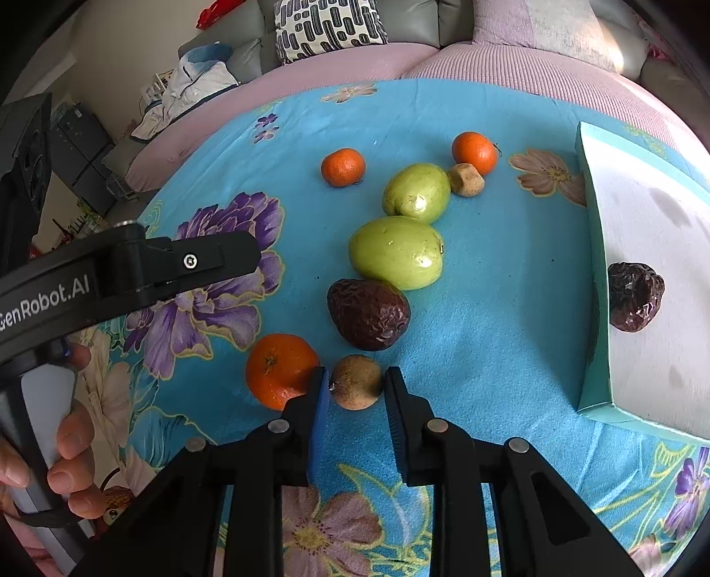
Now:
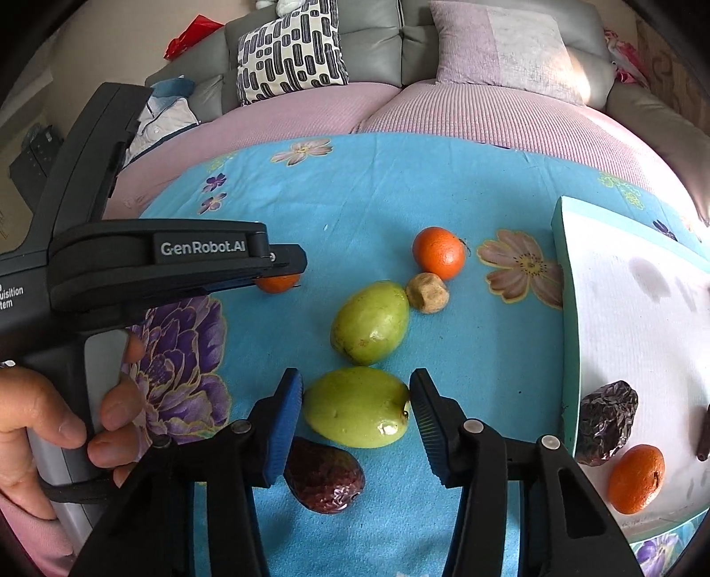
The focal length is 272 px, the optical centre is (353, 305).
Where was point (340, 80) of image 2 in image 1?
[379, 40]
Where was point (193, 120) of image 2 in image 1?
[233, 81]
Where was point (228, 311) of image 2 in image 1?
[285, 203]
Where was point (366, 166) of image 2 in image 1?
[409, 101]
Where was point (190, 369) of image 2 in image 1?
hidden
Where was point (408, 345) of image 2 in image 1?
[449, 216]
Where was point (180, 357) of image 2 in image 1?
hidden
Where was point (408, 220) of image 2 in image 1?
[447, 137]
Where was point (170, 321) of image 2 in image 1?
[227, 219]
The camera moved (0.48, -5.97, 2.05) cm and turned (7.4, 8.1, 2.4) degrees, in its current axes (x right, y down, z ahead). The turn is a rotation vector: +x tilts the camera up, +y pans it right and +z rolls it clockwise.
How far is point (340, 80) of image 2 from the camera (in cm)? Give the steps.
In image 1: (379, 40)
Lens distortion: too large to triangulate
Estimated depth ~ 59.1 cm
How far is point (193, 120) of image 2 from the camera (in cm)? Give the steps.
In image 1: (233, 81)
Lens distortion: too large to triangulate
Estimated depth ~ 87.8 cm
